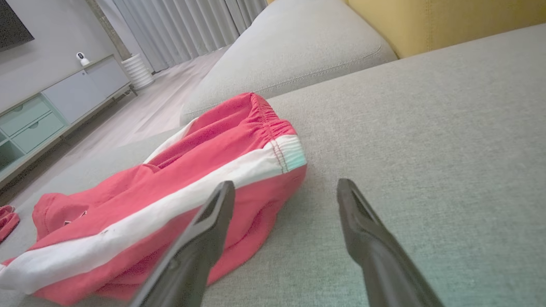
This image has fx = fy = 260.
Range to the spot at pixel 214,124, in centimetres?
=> About 28.6 centimetres
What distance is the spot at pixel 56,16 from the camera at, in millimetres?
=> About 2676 millimetres
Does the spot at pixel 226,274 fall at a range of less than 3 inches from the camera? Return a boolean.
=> False
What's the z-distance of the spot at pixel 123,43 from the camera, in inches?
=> About 134.5 inches
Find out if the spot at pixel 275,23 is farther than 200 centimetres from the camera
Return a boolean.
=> False
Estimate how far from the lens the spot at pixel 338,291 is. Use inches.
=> About 5.3 inches
